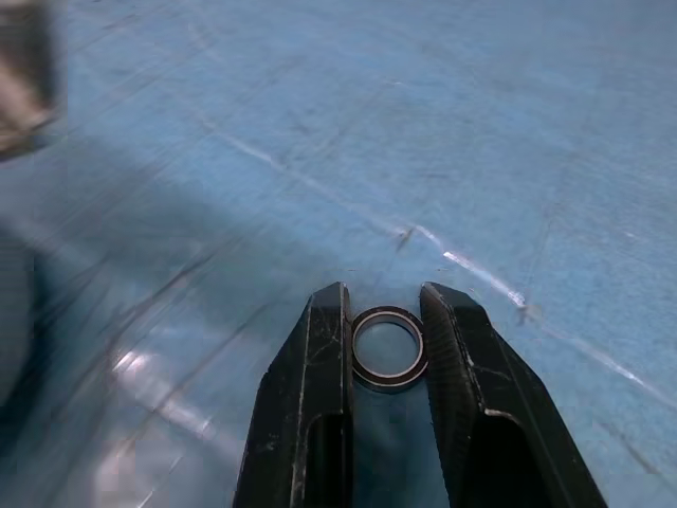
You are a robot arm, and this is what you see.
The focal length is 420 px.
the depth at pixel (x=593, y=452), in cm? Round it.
9
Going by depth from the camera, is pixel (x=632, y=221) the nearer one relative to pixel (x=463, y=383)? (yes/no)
No
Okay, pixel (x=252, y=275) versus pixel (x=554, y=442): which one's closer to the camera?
pixel (x=554, y=442)
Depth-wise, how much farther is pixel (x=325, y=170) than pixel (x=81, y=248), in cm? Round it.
2
